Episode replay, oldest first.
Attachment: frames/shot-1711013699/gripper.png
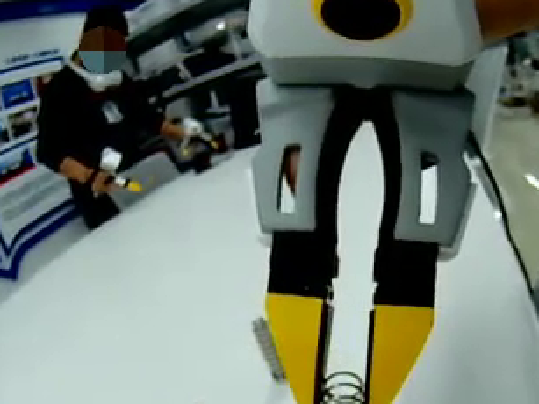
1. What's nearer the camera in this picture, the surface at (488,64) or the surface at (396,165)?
the surface at (396,165)
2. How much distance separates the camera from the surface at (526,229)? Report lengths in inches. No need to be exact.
~67 inches
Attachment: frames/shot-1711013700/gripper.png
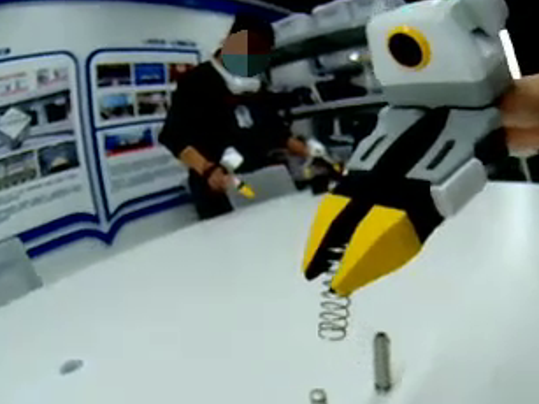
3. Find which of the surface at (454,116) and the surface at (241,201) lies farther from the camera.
the surface at (241,201)
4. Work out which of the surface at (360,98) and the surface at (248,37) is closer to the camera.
the surface at (248,37)
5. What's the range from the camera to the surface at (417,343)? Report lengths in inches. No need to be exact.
~14 inches
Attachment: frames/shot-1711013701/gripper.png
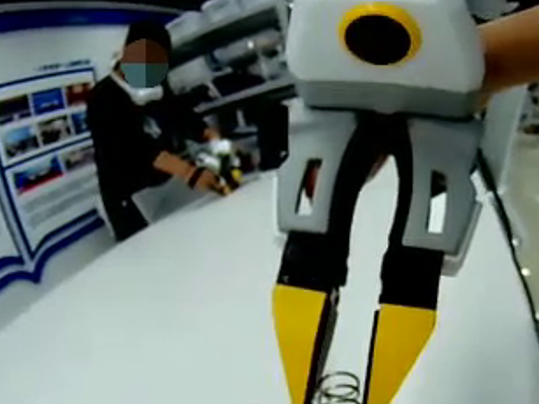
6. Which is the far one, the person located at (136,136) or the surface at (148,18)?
the surface at (148,18)
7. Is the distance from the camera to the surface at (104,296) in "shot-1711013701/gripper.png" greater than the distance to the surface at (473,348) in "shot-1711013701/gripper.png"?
yep
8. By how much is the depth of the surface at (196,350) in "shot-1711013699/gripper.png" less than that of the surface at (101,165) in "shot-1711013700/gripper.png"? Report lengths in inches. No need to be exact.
73 inches
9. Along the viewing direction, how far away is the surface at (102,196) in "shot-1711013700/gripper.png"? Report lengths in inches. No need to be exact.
~87 inches
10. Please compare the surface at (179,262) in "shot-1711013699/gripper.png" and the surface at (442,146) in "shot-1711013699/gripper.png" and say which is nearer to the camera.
the surface at (442,146) in "shot-1711013699/gripper.png"
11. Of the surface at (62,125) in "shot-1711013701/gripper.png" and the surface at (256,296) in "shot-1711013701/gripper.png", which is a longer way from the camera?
the surface at (62,125) in "shot-1711013701/gripper.png"
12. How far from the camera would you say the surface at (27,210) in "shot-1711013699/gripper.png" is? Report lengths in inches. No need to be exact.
~80 inches
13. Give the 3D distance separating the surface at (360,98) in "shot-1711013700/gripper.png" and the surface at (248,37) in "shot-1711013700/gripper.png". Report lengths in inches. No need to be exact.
~42 inches
